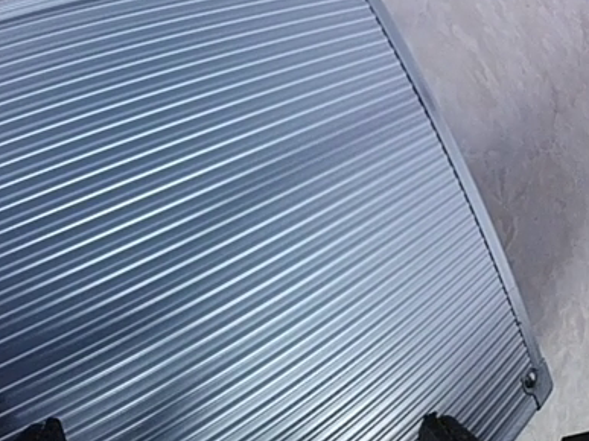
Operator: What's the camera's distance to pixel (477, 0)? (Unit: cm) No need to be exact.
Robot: 36 centimeters
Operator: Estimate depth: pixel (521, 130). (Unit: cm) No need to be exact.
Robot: 35 centimeters
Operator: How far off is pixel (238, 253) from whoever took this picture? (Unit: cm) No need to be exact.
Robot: 14 centimeters
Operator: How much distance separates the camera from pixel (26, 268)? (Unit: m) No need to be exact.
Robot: 0.11 meters
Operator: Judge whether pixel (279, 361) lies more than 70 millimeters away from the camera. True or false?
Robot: true
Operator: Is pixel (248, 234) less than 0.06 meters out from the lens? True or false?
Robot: false
